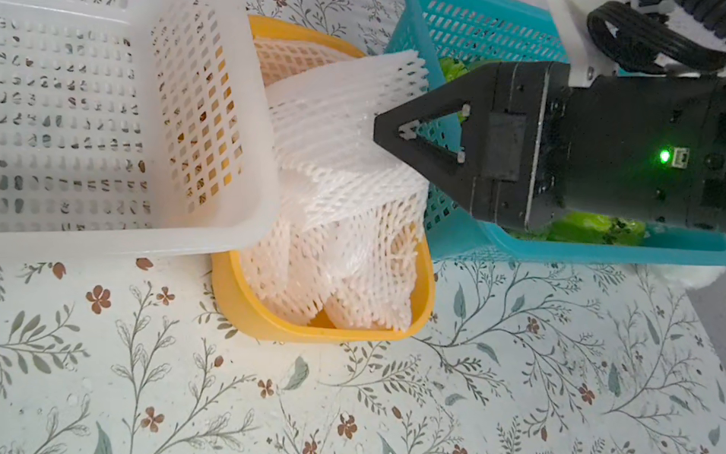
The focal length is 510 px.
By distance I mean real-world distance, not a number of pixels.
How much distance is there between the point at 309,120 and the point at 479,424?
28.1 centimetres

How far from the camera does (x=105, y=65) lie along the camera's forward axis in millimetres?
366

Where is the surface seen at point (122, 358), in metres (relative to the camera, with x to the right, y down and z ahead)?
(-0.154, 0.079, 0.302)

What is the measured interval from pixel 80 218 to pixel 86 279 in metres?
0.04

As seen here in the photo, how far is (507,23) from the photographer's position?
58.0cm

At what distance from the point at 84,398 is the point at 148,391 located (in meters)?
0.04

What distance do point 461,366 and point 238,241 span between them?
0.27 m

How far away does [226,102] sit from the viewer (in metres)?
0.32

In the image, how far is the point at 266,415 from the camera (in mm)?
347

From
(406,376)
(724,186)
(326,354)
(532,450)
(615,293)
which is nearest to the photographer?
(724,186)

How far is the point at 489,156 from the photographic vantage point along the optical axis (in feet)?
0.80

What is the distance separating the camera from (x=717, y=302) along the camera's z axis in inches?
29.97

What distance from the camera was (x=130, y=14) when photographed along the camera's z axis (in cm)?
38.6

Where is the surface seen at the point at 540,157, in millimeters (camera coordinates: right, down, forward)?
(69, -27, 233)

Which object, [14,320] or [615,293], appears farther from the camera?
[615,293]

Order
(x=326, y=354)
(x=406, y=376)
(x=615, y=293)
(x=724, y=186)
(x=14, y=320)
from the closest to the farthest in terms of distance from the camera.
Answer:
(x=724, y=186) → (x=14, y=320) → (x=326, y=354) → (x=406, y=376) → (x=615, y=293)

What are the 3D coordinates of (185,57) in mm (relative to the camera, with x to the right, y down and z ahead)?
(-130, -116, 348)

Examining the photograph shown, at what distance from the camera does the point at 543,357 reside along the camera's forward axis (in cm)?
53.5

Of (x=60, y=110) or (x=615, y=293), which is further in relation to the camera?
(x=615, y=293)

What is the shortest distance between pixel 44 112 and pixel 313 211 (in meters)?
0.20

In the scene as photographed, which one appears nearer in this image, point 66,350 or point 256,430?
point 66,350

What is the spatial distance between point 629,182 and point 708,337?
2.137 ft

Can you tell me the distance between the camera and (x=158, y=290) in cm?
33.1
